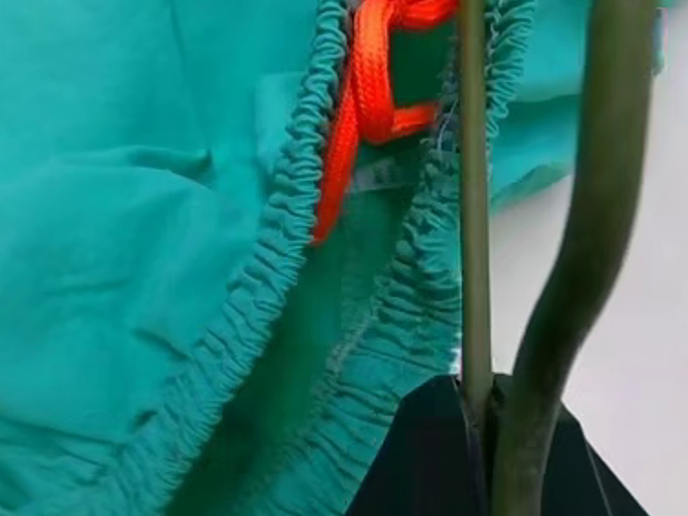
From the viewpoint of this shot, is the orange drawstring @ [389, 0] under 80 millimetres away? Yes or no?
No.
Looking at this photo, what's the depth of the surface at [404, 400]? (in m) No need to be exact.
0.08
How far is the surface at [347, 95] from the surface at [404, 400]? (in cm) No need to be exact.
5
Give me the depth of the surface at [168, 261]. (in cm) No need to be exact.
13
